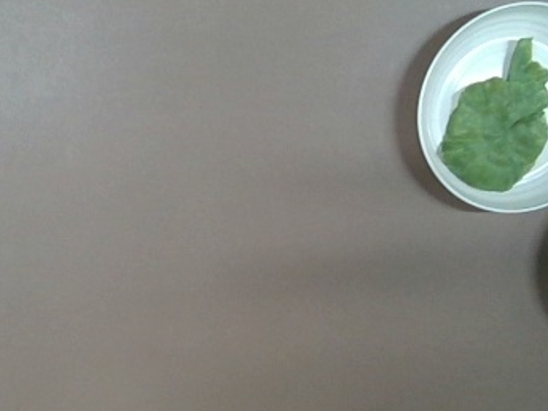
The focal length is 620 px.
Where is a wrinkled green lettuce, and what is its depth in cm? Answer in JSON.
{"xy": [497, 129], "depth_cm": 59.6}
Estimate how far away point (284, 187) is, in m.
0.61
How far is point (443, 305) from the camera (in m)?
0.64
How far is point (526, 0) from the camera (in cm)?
58.8
